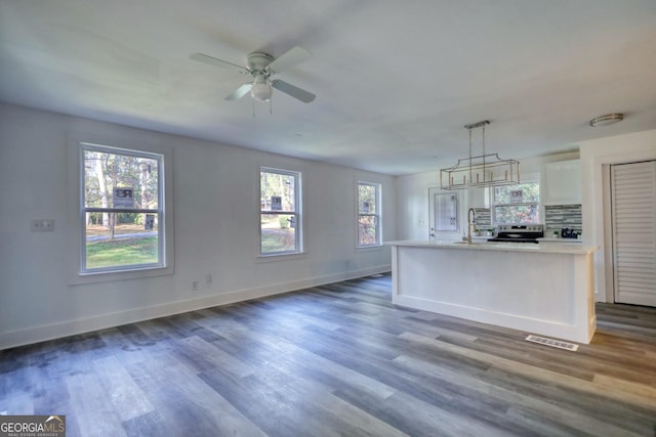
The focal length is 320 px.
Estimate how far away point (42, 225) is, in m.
3.33
